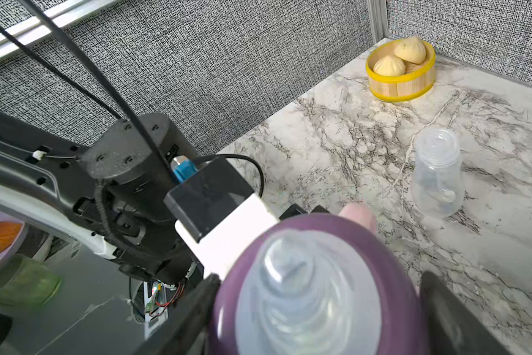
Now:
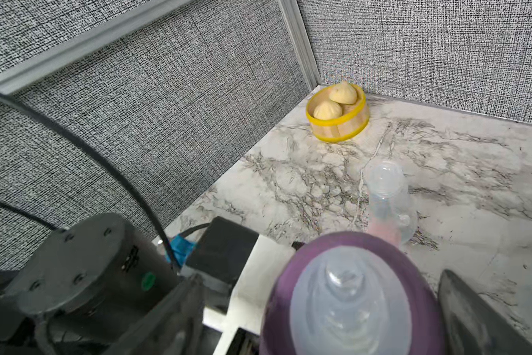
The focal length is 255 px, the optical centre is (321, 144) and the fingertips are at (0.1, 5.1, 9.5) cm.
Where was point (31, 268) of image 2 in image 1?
[99, 144]
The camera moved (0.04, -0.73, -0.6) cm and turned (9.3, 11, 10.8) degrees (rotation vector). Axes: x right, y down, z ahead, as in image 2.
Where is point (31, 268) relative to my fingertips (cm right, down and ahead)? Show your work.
In image 1: (99, 144)
Lens distortion: small, but non-square pixels can throw off triangulation
Depth by eye ≈ 15.1 cm
Right of the camera ≈ -17.2 cm
Down from the camera ≈ 6.9 cm
Offset = (right, down, depth) − fingertips = (-17.2, 6.9, 15.1) − (0.1, 5.1, 9.5) = (-17.3, 1.8, 5.6) cm
Would the fingertips close on that exact spot? no
